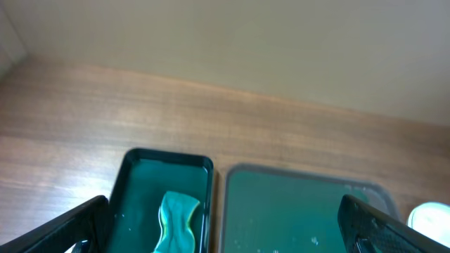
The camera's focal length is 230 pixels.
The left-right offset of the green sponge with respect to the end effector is 88 mm to the left.
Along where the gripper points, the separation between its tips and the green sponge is 248 mm.
